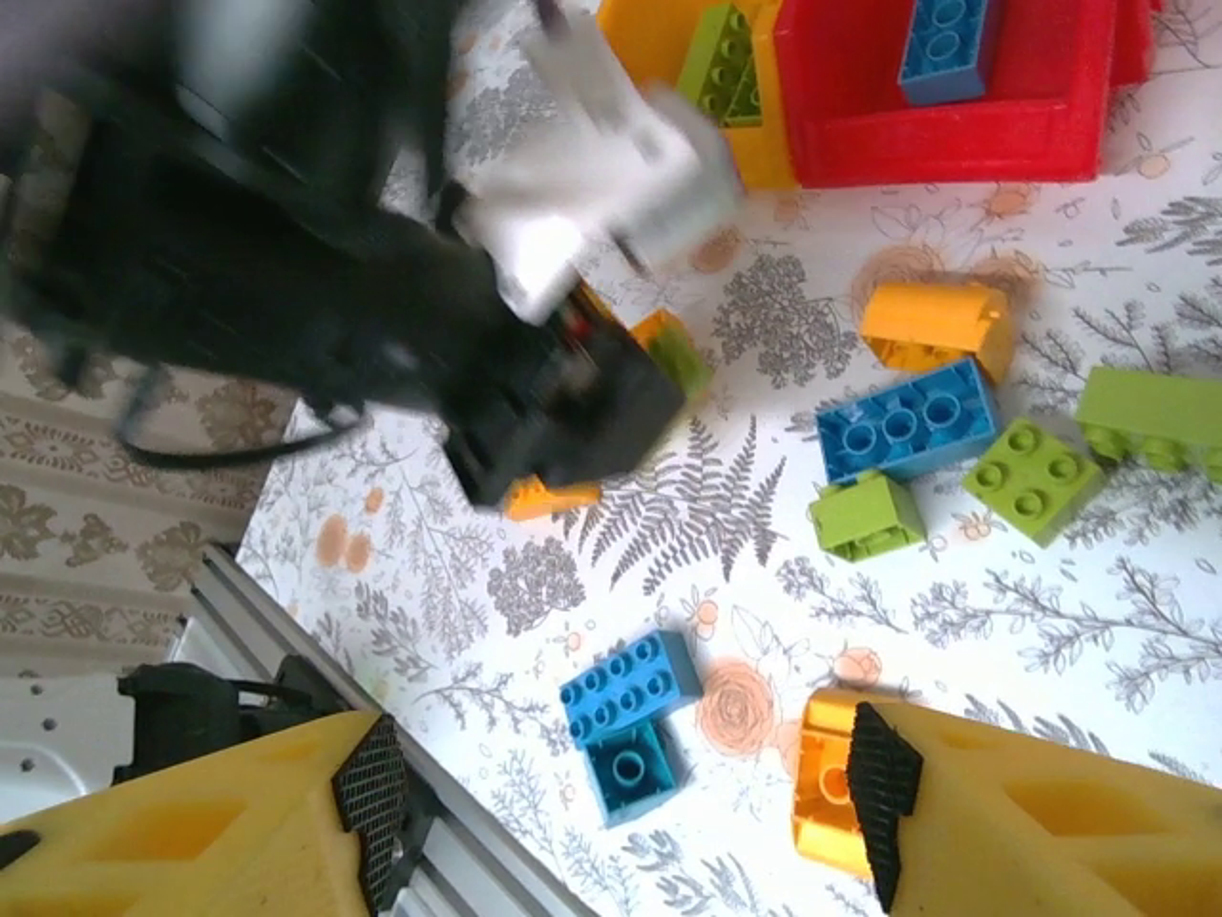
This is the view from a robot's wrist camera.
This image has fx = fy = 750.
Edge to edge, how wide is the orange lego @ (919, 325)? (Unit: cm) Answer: Approximately 3.2 cm
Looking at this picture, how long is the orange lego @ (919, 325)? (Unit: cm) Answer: Approximately 5.5 cm
